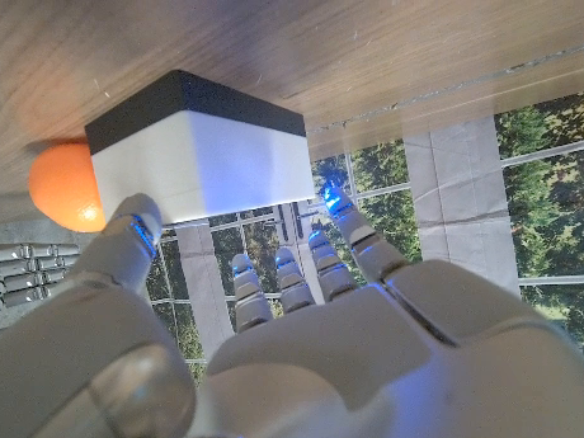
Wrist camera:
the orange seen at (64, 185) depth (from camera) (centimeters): 23.3
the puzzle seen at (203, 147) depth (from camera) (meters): 0.180
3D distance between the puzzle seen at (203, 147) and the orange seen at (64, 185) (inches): 5.6
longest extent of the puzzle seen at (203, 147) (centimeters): 18.4
